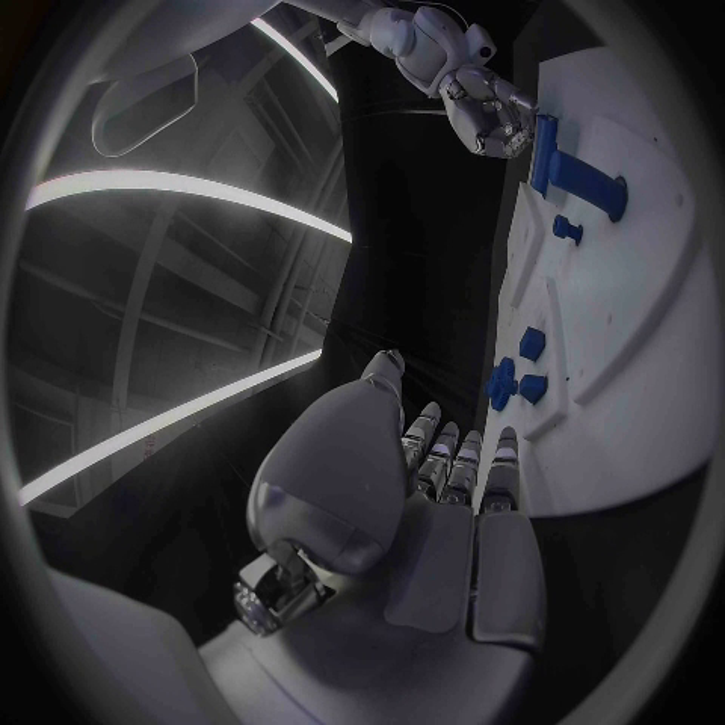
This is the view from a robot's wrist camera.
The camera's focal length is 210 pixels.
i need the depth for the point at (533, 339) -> 4.6 inches
